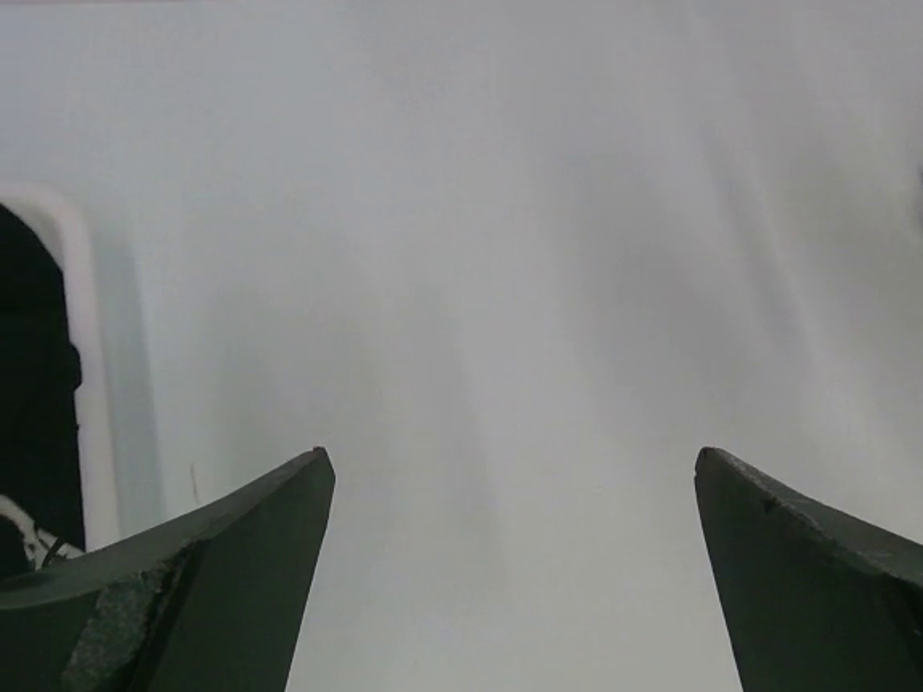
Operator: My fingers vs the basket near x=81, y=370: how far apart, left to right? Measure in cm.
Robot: left: 21.3
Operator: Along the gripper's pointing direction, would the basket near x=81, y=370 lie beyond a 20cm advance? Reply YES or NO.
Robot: NO.
